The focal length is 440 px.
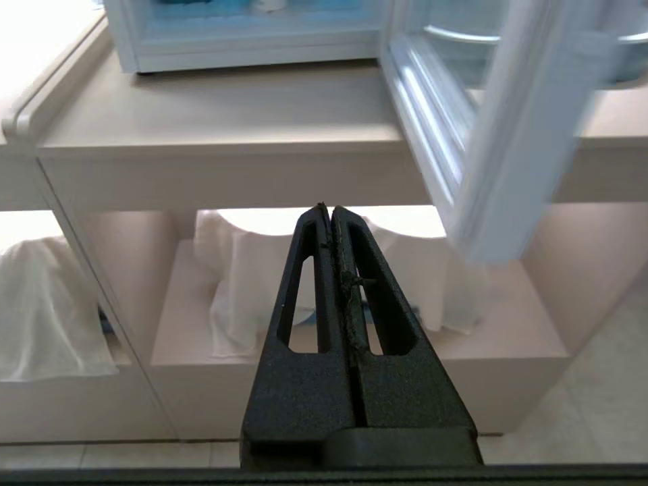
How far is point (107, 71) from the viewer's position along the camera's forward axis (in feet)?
1.959

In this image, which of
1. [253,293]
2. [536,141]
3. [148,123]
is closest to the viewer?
[536,141]

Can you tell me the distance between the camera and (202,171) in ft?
1.635

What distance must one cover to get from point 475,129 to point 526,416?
1.007 meters

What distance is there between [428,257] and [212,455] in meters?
0.741

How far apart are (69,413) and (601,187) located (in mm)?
1077

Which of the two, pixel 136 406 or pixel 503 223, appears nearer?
pixel 503 223

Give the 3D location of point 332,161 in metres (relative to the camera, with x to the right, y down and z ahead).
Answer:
(0.009, -0.092, 0.502)

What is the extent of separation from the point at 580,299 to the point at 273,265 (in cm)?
56.7

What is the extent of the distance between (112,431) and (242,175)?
850mm

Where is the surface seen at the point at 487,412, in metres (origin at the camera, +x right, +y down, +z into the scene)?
(0.377, 0.394, 1.043)

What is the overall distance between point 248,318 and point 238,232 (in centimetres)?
18.3

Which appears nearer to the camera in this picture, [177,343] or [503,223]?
[503,223]

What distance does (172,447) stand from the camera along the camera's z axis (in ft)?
3.519

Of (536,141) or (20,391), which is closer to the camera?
(536,141)

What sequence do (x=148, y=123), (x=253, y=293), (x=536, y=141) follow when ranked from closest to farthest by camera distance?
(x=536, y=141)
(x=148, y=123)
(x=253, y=293)

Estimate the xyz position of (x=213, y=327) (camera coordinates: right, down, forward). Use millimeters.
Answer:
(-221, 168, 865)

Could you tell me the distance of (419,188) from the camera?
1.781 ft

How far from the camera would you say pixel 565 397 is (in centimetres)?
124.1

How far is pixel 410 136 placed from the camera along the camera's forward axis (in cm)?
43.8

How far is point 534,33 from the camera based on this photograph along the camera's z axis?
0.738 ft

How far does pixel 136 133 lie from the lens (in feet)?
1.589

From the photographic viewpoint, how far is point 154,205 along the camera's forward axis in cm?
53.1
